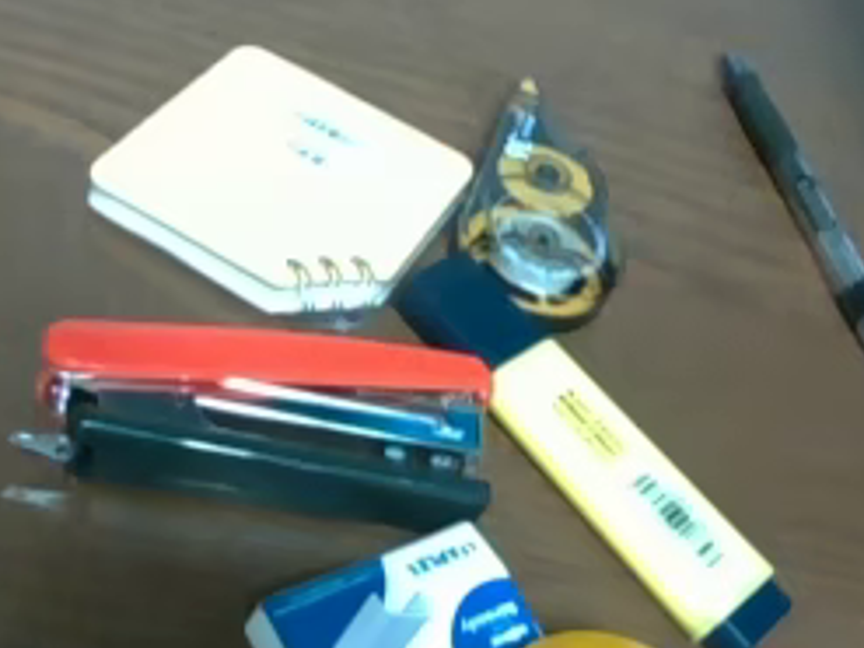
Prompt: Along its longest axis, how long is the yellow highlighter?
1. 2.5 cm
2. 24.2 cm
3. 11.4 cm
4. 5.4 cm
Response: 3. 11.4 cm

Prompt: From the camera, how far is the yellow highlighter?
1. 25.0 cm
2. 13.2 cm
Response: 1. 25.0 cm

